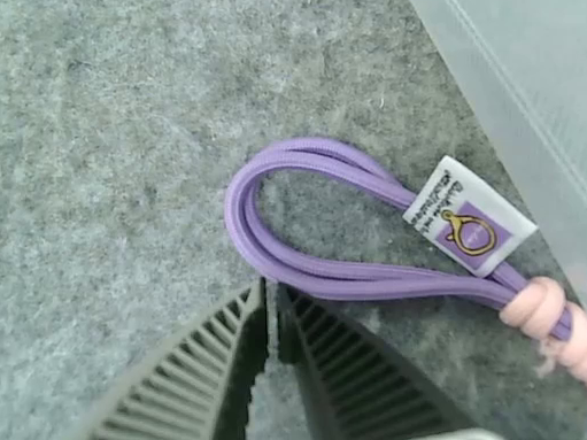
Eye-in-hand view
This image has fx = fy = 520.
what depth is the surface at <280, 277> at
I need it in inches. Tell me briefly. The estimated depth of the surface at <280, 277> from the camera is 5.9in.
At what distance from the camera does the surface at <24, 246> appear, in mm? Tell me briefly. The range from the camera to the surface at <24, 246> is 162mm.
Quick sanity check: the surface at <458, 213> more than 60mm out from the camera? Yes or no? Yes
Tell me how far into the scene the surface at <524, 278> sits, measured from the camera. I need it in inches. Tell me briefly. From where the picture was taken, the surface at <524, 278> is about 5.9in away.
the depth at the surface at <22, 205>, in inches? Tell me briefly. In camera coordinates, the surface at <22, 205> has a depth of 6.5in.
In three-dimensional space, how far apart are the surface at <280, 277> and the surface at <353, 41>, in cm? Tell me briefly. The Euclidean distance from the surface at <280, 277> to the surface at <353, 41> measures 8.3cm.
